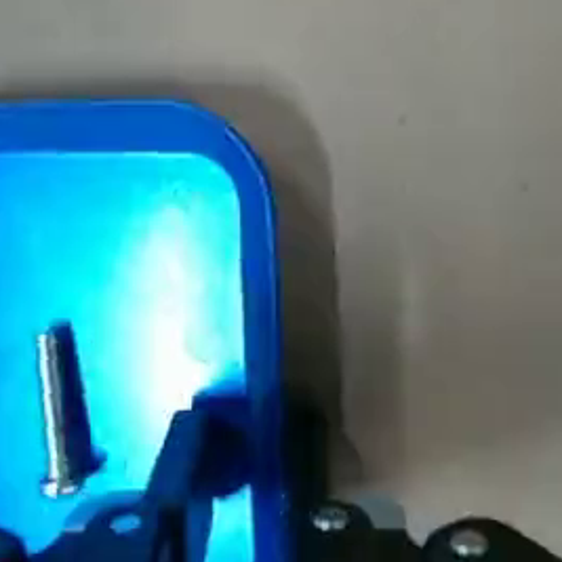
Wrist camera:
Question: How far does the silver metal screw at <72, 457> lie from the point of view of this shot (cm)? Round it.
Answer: 16 cm from the camera.

